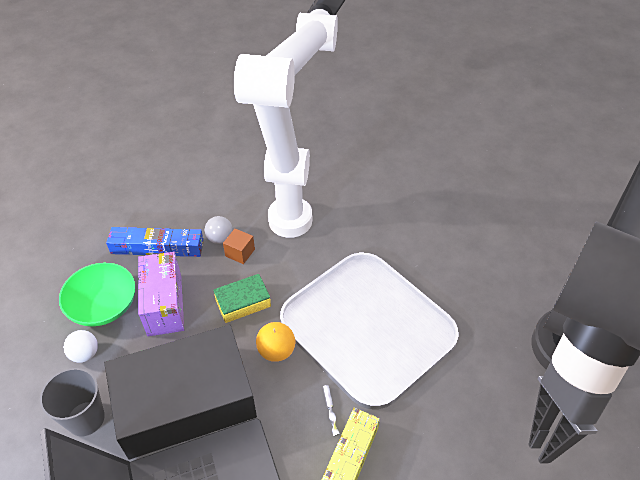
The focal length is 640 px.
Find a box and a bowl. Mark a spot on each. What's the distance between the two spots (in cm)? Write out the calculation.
Box: pixel (155, 241), depth: about 128.9 cm
Bowl: pixel (97, 294), depth: about 124.7 cm
Offset in the image plane: about 14.4 cm
Depth offset = 128.9 - 124.7 = 4.2 cm
Straight-line distance = sqrt(offset in the image plane^2 + depth offset^2) = sqrt(14.4^2 + 4.2^2) = 15.0 cm
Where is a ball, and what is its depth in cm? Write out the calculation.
Pixel: (218, 229)
Edges: (210, 240), (225, 218)
Span in pixels = sqrt((225 - 210)^2 + (240 - 218)^2) = 27 px
Physical span: about 5.4 cm
Distance from the camera = focal length * physical span / span in pixels = 640 * 5.4 / 27 = 128.0 cm
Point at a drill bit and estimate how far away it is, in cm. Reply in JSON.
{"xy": [330, 407], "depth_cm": 108.9}
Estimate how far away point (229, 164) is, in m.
1.484
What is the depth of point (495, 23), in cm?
185.4
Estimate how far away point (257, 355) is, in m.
1.165
